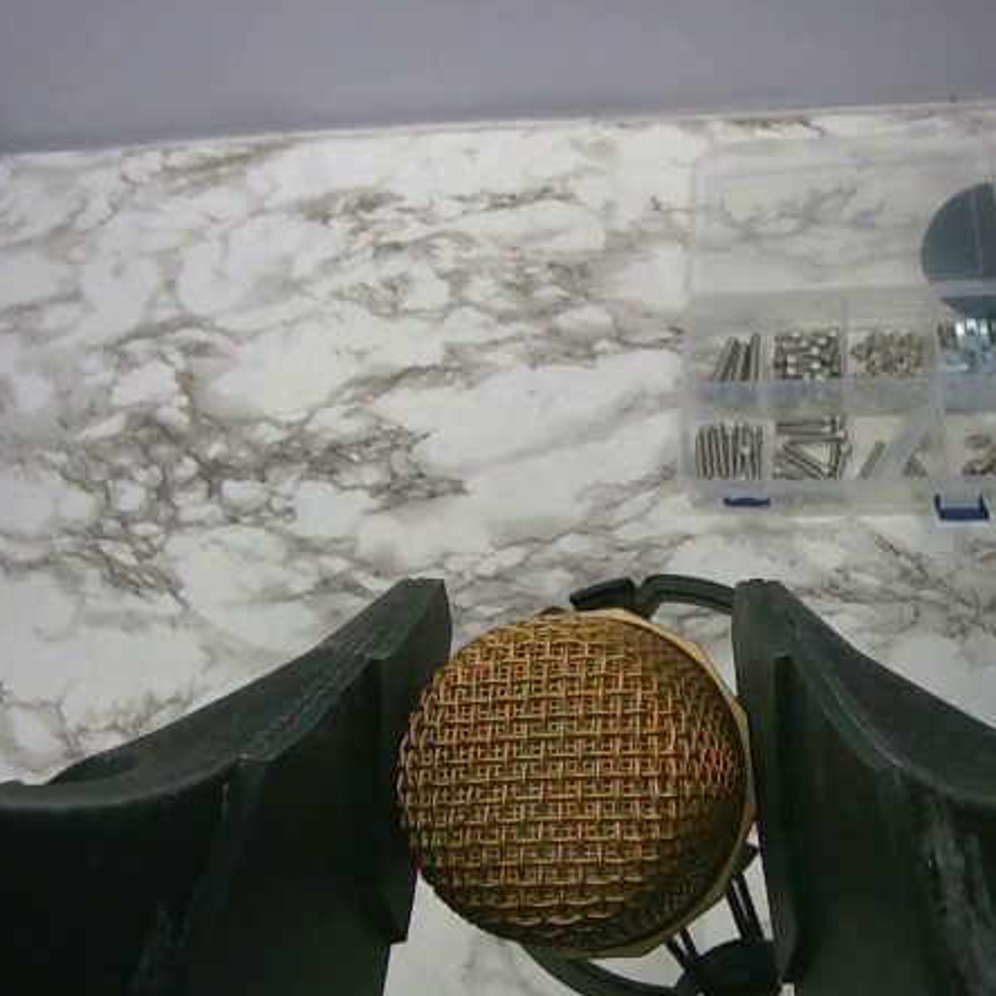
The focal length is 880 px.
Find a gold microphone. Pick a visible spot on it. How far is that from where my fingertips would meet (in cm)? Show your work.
Where the fingertips would meet: at (593, 601), depth ≈ 14.9 cm
Gold microphone: at (575, 777), depth ≈ 11.0 cm
Ahead = object depth − fingertip depth = 11.0 − 14.9 = -3.9 cm
Right of the fingertips ≈ -0.1 cm
Down from the fingertips ≈ 1.7 cm
Total distance = √(ahead² + right² + down²) = √((-3.9)² + (-0.1)² + 1.7²) = 4.3 cm
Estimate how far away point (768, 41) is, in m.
0.630
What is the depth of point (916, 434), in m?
0.536
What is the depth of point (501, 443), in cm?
59.0
